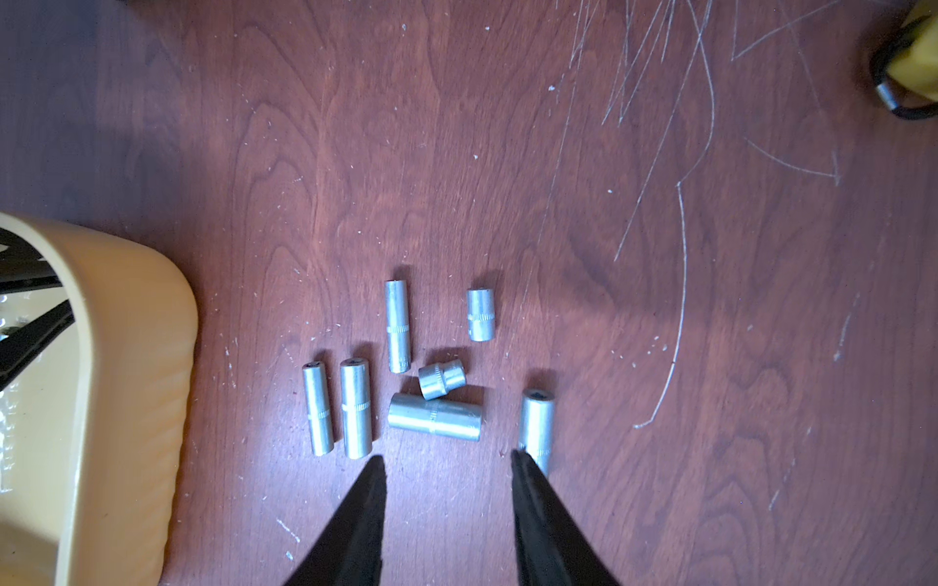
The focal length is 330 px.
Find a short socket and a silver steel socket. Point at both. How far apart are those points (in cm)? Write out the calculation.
Short socket: at (441, 377), depth: about 16.3 cm
Silver steel socket: at (437, 418), depth: about 16.3 cm
Gap across the image: about 1.9 cm
Depth gap = 16.3 - 16.3 = 0.0 cm
Straight-line distance = sqrt(gap across the image^2 + depth gap^2) = sqrt(1.9^2 + 0.0^2) = 1.9 cm
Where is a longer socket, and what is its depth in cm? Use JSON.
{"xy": [395, 287], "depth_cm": 16.7}
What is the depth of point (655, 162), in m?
0.154
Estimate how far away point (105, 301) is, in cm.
13.4
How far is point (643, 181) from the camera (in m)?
0.156
